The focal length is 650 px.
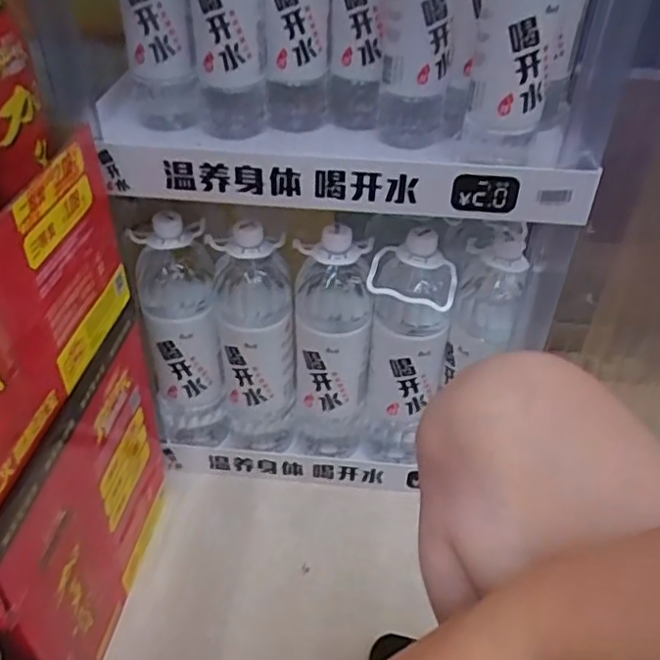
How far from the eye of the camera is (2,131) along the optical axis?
0.45 meters

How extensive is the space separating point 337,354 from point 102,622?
37.2 cm

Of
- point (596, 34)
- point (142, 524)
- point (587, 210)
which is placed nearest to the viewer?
point (596, 34)

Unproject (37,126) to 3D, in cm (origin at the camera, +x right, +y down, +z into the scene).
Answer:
(-21.4, -14.9, 47.7)

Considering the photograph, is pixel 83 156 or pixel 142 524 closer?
pixel 83 156

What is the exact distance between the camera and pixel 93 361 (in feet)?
1.84

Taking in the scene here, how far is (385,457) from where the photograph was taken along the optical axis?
34.95 inches

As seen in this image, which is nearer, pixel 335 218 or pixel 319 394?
pixel 335 218

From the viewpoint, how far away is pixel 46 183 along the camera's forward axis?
1.514 feet

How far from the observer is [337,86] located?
0.68 metres

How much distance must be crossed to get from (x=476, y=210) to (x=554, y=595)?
38.0cm

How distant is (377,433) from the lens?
0.89m

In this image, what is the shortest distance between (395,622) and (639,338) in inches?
17.02

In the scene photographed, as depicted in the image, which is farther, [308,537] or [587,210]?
[308,537]

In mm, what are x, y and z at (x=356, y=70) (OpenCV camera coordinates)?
(28, -268, 670)

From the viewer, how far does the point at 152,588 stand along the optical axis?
73.2 cm

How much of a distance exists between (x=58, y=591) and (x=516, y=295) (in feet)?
1.77

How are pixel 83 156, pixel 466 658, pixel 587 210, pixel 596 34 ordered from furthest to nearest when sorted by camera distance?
pixel 587 210 → pixel 83 156 → pixel 596 34 → pixel 466 658

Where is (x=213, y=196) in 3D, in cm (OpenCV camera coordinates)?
(-10.9, -12.5, 60.8)

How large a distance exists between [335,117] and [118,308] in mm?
320

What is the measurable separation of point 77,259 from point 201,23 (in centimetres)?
24.8

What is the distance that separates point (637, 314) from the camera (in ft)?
2.44

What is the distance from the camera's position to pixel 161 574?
0.74 m
